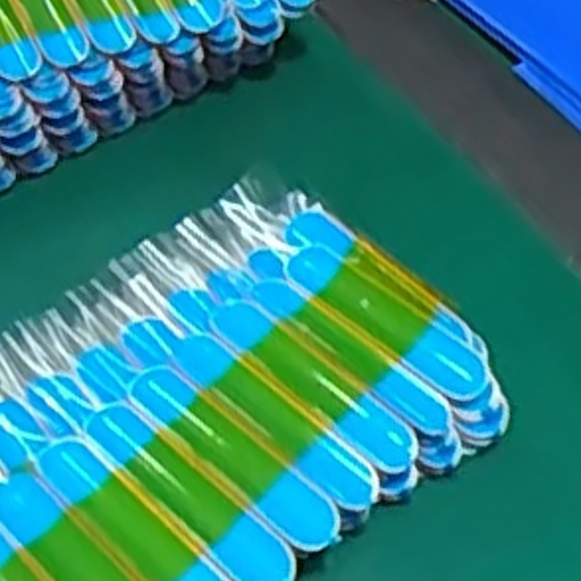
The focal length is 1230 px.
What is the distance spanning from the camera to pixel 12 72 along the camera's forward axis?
1.162 feet

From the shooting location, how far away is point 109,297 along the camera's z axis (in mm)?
336

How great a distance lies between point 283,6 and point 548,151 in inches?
3.88

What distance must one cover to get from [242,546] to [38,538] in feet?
0.15

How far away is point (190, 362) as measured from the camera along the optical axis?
0.32 metres

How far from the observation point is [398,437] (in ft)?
1.04

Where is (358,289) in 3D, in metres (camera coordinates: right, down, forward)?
(0.018, -0.001, 0.347)

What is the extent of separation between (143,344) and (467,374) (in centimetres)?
8.4

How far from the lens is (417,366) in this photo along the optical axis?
1.095 feet

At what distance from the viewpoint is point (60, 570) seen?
0.927 ft

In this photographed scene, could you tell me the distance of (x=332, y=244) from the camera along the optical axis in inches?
13.94

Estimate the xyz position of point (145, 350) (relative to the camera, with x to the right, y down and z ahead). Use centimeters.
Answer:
(-3.8, 1.6, 32.3)

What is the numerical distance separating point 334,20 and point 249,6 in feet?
0.18

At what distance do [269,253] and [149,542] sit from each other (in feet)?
0.32

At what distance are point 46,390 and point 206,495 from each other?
50 millimetres

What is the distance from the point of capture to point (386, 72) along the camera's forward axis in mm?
428

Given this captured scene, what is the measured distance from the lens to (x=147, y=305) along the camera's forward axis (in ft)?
1.10

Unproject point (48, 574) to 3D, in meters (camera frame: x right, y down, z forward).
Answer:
(-0.055, 0.064, 0.281)

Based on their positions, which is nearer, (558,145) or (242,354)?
(242,354)

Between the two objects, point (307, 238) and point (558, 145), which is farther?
point (558, 145)
